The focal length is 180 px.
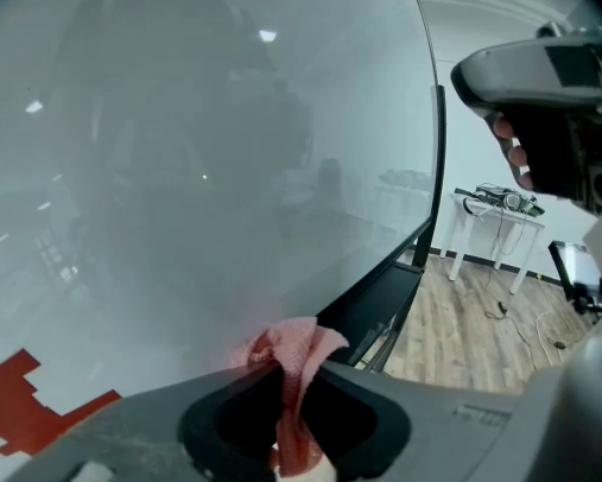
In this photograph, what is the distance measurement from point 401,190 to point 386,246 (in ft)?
0.25

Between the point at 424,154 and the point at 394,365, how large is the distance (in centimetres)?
102.3

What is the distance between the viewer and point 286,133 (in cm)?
8.2

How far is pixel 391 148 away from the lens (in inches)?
6.82

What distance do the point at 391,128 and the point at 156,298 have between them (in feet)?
0.76

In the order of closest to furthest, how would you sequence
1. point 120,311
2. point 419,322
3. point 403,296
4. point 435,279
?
point 120,311 → point 403,296 → point 419,322 → point 435,279

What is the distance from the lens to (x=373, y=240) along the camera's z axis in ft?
0.60

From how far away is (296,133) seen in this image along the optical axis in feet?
0.28

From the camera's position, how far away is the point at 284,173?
0.09 m

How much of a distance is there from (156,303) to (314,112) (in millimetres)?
120

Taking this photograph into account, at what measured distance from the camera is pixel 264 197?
0.269ft

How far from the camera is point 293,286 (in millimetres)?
112

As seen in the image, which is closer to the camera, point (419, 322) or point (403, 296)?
point (403, 296)

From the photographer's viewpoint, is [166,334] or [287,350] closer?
[166,334]

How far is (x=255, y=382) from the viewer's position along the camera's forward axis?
0.203 ft

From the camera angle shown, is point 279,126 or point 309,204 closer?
point 279,126

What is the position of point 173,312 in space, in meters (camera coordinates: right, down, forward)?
(-0.054, 0.029, 0.061)

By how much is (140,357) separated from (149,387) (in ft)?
0.07

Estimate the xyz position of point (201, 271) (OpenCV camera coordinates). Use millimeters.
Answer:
(-42, 12, 67)

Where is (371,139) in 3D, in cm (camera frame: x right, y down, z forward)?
(5.9, -8.6, 14.1)

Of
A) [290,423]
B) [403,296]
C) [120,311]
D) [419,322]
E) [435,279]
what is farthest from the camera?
[435,279]

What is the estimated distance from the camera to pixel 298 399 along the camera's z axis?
75 mm

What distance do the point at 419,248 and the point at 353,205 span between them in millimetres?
440
